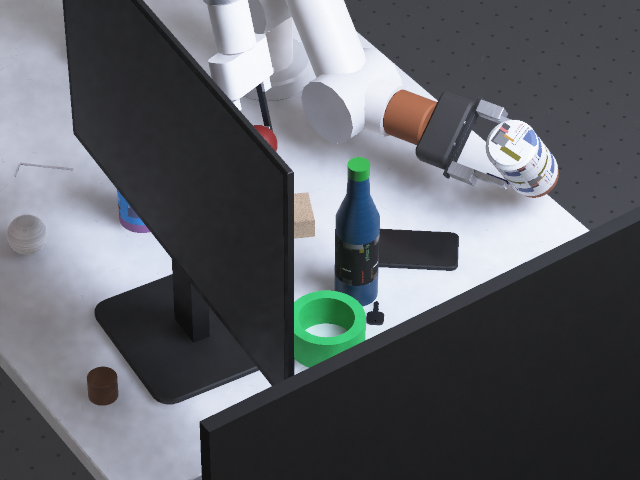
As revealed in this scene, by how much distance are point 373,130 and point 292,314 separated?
25.07 inches

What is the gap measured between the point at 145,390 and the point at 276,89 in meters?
0.633

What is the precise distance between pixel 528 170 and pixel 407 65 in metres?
1.802

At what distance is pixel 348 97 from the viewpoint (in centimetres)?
337.1

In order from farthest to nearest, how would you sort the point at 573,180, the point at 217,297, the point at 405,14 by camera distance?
the point at 405,14 > the point at 573,180 > the point at 217,297

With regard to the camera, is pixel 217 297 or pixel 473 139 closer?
pixel 217 297

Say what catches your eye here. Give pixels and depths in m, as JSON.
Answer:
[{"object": "jar", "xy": [522, 158], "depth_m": 3.244}]

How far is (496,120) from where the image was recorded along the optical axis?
3348mm

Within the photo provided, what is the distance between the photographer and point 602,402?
309.9cm

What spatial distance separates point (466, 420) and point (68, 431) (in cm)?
53.1

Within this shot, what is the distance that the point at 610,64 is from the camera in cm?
505.2

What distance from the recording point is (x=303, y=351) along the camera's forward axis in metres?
3.164

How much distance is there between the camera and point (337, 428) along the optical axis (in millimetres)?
2780

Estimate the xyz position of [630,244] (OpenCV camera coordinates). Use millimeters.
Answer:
(382, 6, 2925)

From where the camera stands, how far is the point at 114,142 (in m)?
3.174

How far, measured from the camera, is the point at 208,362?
317.0 centimetres

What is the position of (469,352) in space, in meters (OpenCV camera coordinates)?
(0.179, 0.135, 2.852)
